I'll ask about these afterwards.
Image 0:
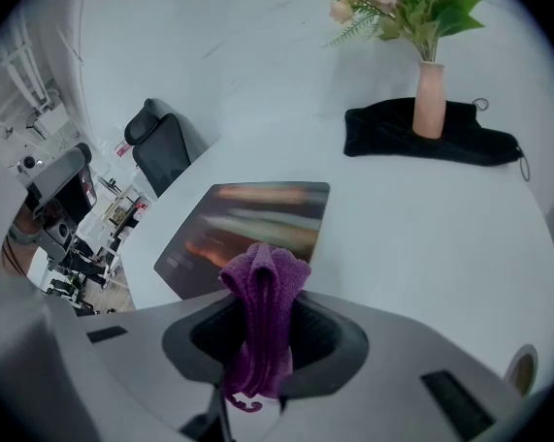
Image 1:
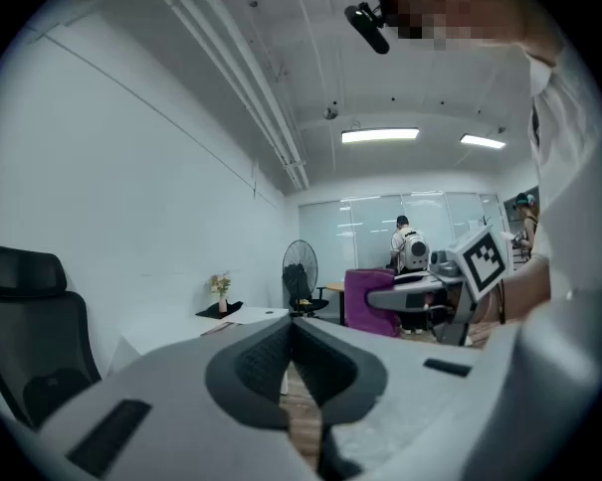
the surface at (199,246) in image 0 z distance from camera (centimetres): 19.5
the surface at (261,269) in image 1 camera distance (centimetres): 195.9
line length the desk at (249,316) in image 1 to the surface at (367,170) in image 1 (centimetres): 338.5
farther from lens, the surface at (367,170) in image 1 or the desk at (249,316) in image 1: surface at (367,170) in image 1
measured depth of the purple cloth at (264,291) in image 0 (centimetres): 8.1
